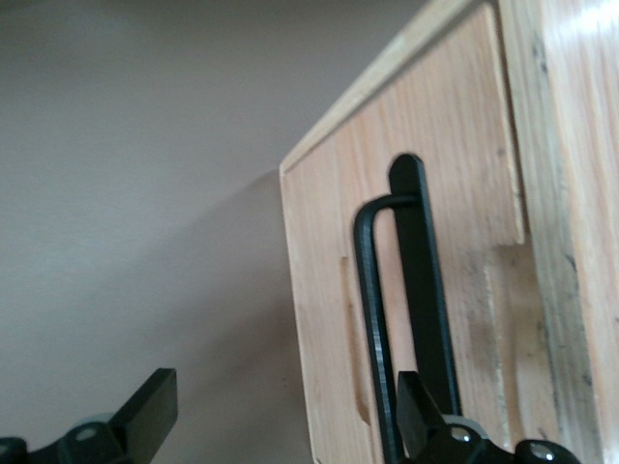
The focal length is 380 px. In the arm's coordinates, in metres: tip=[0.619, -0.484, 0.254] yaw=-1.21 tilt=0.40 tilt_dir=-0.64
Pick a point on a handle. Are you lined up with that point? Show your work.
Handle: pixel (370, 300)
Going straight down, the gripper lands at: (220, 298)
Offset right in the picture ≈ 0.037 m
Offset up in the picture ≈ 0.025 m
Picture right, in the arm's axes = (cos(yaw), sin(yaw)) = (cos(-1.21), sin(-1.21)) = (0.353, -0.936)
Picture up, in the arm's axes = (-sin(yaw), cos(yaw)) = (0.936, 0.353)
Move = offset right * picture right + offset up * picture up = 0.037 * (0.353, -0.936) + 0.025 * (0.936, 0.353) = (0.036, -0.026) m
Goal = tip + move = (0.619, -0.484) + (0.036, -0.026) = (0.655, -0.510) m
Distance to move = sqrt(0.036^2 + (-0.026)^2) = 0.044 m
Lined up (within 0.02 m)? 0.044 >= 0.02, so no
